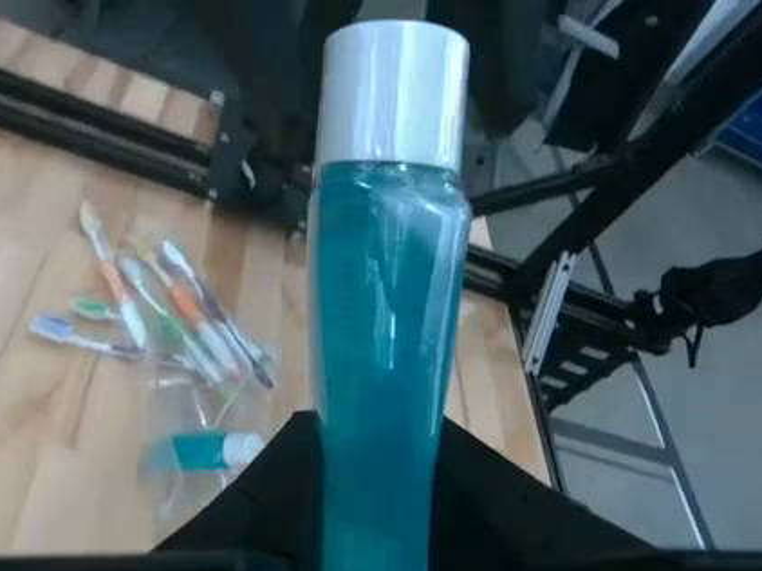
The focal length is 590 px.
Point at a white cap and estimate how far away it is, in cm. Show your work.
Position in the image: (396, 82)
Edge pixels: (321, 92), (465, 102)
Size in the image = sqrt((465 - 321)^2 + (102 - 92)^2) = 144 px
Physical size ≈ 2.1 cm
Distance = focal length * physical size / size in the image = 590 * 2.1 / 144 = 8.6 cm
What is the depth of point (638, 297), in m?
0.87
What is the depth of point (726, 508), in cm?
200.7
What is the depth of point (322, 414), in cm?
8.9
